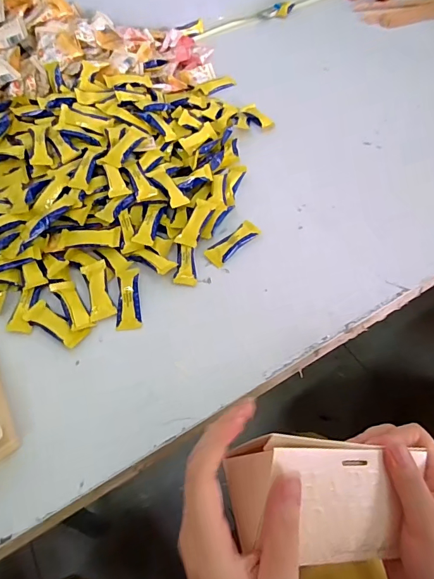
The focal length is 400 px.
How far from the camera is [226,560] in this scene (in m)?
0.23

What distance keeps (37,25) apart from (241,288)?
515mm

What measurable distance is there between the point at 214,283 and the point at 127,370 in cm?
12.4

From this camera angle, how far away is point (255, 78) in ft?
2.33

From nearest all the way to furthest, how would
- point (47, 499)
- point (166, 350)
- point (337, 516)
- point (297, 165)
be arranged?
point (337, 516) → point (47, 499) → point (166, 350) → point (297, 165)

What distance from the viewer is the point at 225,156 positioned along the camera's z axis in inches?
21.25

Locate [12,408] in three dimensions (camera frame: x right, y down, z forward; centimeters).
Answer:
(-17.9, 10.4, 36.7)

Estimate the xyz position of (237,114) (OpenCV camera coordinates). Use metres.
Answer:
(0.032, -0.272, 0.602)

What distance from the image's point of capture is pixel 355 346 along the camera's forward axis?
1.14 metres

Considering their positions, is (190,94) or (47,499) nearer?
(47,499)

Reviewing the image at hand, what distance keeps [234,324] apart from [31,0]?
23.87 inches

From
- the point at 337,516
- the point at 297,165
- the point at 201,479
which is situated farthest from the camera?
the point at 297,165

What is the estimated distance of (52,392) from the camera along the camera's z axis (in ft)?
1.23

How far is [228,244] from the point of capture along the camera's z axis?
0.45m

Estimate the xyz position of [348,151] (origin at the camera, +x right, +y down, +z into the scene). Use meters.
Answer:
(0.185, -0.194, 0.541)

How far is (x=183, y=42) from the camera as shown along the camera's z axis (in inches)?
29.83

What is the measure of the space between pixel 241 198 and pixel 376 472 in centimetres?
33.4

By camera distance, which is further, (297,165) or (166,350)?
(297,165)

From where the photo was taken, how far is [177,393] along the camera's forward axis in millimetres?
364

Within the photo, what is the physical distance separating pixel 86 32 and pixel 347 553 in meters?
0.74

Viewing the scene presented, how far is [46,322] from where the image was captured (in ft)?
1.34

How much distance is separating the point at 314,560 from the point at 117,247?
33.2 centimetres
